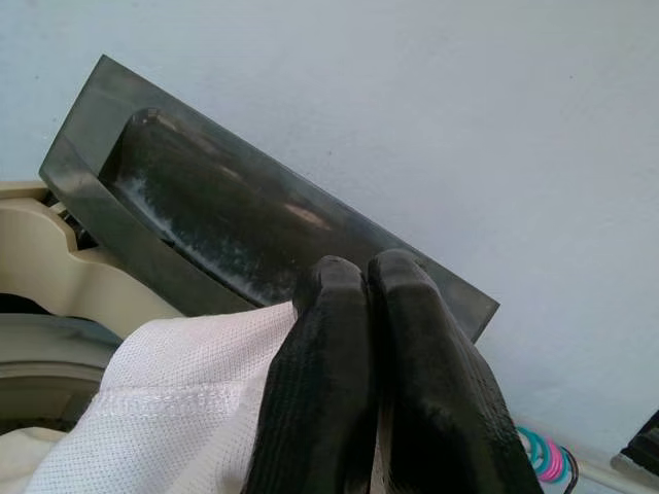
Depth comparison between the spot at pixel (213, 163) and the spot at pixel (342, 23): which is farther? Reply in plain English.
I think the spot at pixel (342, 23).
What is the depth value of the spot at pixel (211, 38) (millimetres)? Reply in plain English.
The spot at pixel (211, 38) sits about 536 mm away.
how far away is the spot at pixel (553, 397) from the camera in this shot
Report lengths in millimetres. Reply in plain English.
Estimated at 529 mm.
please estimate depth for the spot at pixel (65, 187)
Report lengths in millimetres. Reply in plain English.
Approximately 392 mm.
